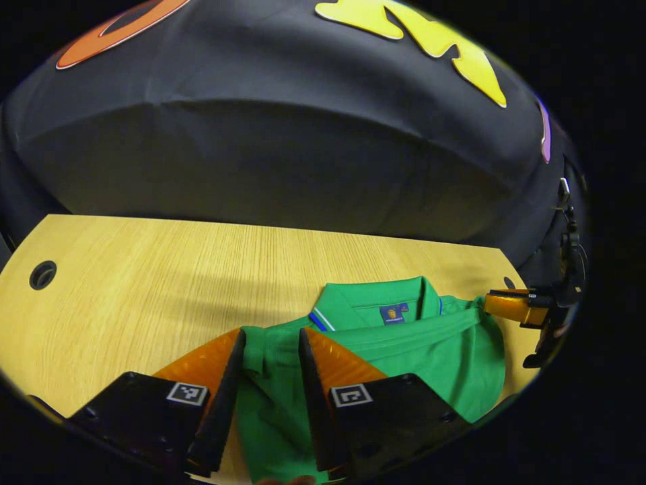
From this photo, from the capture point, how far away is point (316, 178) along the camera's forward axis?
221mm

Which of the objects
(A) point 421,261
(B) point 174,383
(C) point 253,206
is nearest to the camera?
(B) point 174,383

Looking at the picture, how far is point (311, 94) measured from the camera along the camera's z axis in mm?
152

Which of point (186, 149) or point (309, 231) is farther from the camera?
point (309, 231)

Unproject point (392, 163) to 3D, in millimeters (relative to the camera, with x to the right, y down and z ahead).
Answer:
(83, -100, 222)

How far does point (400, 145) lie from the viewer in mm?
206

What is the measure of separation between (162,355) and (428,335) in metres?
0.23

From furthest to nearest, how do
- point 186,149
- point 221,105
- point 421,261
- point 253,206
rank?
point 421,261 > point 253,206 > point 186,149 > point 221,105

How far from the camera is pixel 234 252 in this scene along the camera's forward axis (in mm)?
195

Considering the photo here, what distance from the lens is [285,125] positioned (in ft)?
0.56

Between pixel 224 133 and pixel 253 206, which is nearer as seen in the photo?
pixel 224 133

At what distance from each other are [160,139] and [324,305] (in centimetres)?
24.0

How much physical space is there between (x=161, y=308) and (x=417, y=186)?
312 millimetres

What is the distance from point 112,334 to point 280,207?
0.738 ft

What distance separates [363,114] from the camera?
0.573 ft

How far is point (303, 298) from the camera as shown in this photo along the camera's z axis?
0.18 meters

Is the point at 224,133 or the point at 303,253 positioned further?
the point at 303,253

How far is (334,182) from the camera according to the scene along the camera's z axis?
0.755 feet

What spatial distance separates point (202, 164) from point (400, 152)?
0.21 m

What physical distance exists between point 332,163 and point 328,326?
6.95 inches

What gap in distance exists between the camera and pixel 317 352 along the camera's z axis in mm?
110

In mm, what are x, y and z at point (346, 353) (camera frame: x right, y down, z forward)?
(17, 72, 109)

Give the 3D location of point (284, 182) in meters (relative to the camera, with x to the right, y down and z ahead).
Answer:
(-0.038, -0.072, 0.218)
